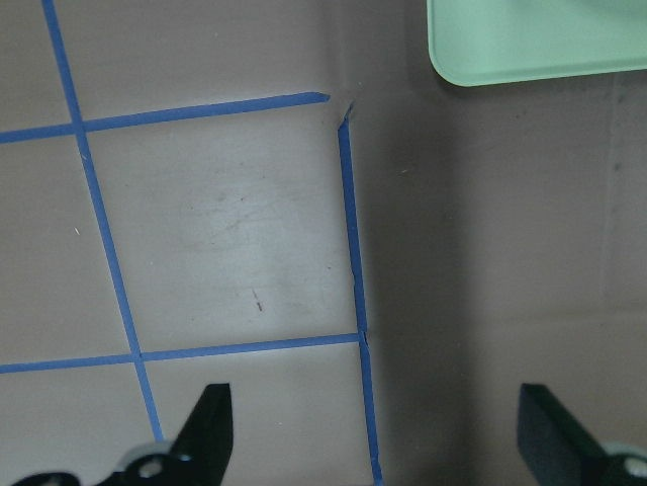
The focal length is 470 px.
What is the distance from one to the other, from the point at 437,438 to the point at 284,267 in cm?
25.7

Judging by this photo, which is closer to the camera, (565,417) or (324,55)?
(565,417)

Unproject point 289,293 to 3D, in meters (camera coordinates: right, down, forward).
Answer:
(-0.038, 0.051, 0.468)

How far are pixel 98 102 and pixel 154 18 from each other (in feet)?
0.295

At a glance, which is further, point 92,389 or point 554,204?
point 92,389

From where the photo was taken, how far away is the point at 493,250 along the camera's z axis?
1.484ft

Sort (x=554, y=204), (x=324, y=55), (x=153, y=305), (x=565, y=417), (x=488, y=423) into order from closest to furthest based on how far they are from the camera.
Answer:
1. (x=565, y=417)
2. (x=324, y=55)
3. (x=554, y=204)
4. (x=153, y=305)
5. (x=488, y=423)

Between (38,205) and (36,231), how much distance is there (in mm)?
27

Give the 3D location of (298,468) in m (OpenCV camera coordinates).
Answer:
(-0.033, 0.256, 0.529)

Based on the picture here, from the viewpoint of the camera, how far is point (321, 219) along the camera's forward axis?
44.6 centimetres

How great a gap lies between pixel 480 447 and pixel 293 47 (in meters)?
0.456

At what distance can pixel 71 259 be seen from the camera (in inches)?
18.21

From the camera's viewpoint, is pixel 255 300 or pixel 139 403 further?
pixel 139 403

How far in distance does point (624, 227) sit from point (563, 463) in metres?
0.401

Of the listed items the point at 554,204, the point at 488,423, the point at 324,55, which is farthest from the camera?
the point at 488,423

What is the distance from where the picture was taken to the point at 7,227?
0.455 m

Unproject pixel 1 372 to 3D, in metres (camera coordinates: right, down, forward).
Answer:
(-0.352, 0.140, 0.501)

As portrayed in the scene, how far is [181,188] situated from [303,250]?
0.129m

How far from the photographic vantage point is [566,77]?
1.333 feet

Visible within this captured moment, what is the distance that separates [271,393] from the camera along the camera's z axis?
501 millimetres

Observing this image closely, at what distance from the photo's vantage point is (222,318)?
1.566 feet

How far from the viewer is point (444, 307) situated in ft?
1.541

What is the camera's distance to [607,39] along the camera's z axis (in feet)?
1.296
